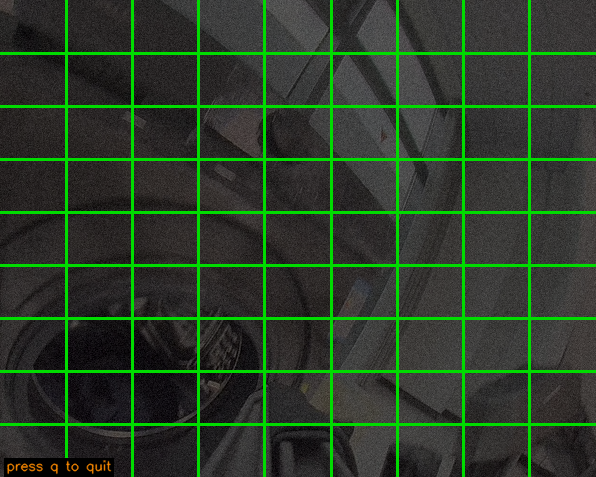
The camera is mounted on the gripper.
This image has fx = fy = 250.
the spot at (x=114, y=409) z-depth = 27.3 cm
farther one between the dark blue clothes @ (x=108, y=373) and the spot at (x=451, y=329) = the spot at (x=451, y=329)
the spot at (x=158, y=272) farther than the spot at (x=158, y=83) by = 4.6 cm
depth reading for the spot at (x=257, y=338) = 28.1 cm
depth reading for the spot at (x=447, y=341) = 197.4 cm
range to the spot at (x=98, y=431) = 22.0 cm
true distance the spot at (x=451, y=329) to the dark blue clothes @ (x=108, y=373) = 250.1 cm
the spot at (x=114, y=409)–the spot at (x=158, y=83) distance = 45.0 cm
